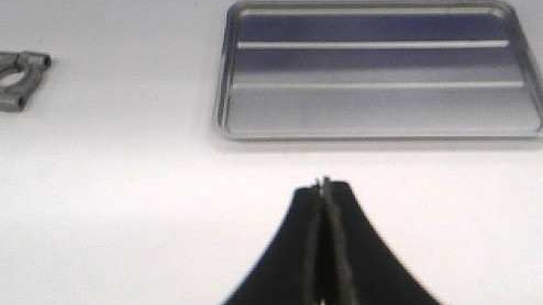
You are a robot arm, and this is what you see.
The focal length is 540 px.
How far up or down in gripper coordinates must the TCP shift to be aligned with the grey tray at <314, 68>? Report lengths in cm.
Down 6.8 cm

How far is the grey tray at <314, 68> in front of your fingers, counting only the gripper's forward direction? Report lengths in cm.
29.2 cm

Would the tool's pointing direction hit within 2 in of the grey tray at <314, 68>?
No

